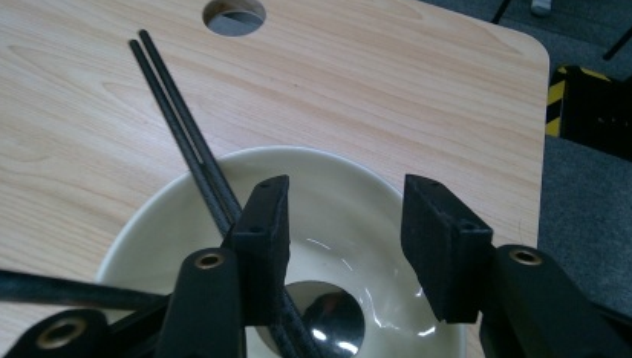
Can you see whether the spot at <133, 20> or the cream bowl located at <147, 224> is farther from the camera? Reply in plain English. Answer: The spot at <133, 20> is further away.
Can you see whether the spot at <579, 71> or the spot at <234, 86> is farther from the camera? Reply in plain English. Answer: The spot at <579, 71> is further away.
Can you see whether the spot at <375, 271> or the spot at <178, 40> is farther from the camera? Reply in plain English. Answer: The spot at <178, 40> is further away.
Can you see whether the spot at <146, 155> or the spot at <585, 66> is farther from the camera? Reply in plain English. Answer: The spot at <585, 66> is further away.
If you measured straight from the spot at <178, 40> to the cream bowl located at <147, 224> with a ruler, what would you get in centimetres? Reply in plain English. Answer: roughly 18.2 centimeters
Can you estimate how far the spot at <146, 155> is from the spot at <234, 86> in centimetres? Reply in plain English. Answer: Estimated: 7.5 centimeters.
